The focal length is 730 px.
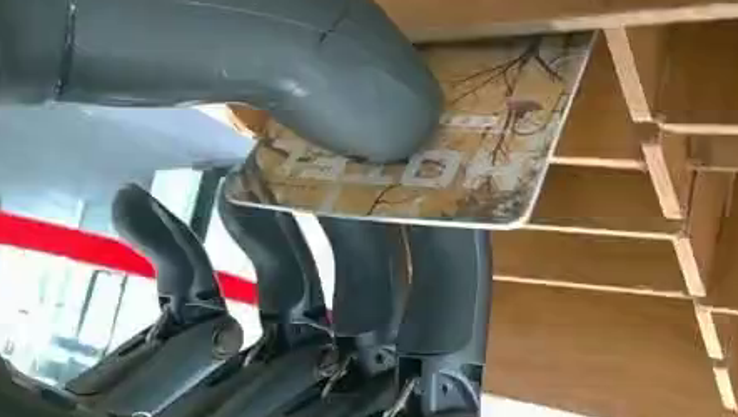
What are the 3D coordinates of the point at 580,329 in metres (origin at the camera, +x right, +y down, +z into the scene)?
(0.069, 0.039, 0.228)

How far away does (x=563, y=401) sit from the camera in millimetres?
222

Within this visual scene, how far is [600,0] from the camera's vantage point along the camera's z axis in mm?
113

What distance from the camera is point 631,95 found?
0.403ft

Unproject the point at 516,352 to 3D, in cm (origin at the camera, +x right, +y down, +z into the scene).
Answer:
(5.0, 4.9, 23.8)

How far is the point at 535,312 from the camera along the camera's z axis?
24.0 centimetres

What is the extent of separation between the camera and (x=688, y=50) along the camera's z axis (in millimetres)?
129

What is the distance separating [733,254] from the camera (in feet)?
0.518

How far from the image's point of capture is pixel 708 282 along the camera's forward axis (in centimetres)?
15.5

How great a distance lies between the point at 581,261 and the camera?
7.10 inches

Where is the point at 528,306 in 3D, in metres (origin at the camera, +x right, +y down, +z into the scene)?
(0.055, 0.034, 0.242)

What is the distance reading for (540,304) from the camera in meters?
0.240
